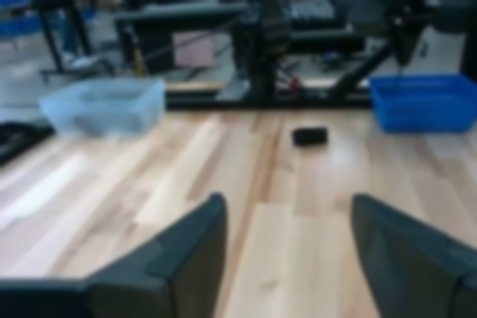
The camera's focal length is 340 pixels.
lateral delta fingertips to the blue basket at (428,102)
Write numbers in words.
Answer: Right twenty-two centimetres.
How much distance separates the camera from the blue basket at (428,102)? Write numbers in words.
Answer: Forty-eight centimetres.
